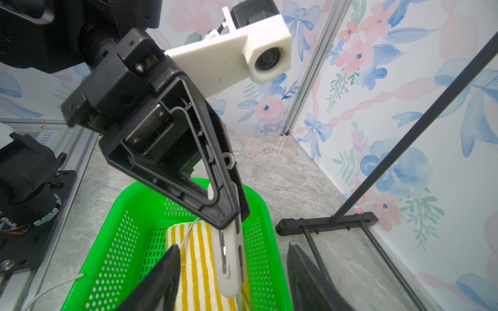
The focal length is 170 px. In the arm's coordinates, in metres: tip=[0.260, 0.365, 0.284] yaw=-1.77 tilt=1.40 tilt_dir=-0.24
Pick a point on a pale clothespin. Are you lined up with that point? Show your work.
Pale clothespin: at (232, 265)
Where the gripper would land, going straight down: (239, 255)
Offset right in the picture ≈ -0.003 m
Offset up in the picture ≈ -0.004 m
Picture right, in the arm's axes = (cos(yaw), sin(yaw)) = (cos(-1.77), sin(-1.77)) = (-0.198, -0.980)
Picture up, in the arm's axes = (-sin(yaw), cos(yaw)) = (0.980, -0.198)
Move = offset right × picture right + offset up × picture up = -0.003 × (-0.198, -0.980) + (-0.004) × (0.980, -0.198) = (-0.003, 0.004) m
Goal = tip + move = (0.260, 0.365) + (-0.003, 0.004) = (0.257, 0.369) m
Distance to move = √((-0.003)² + 0.004²) = 0.005 m
Lined up (within 0.02 m)? 0.005 < 0.02, so yes
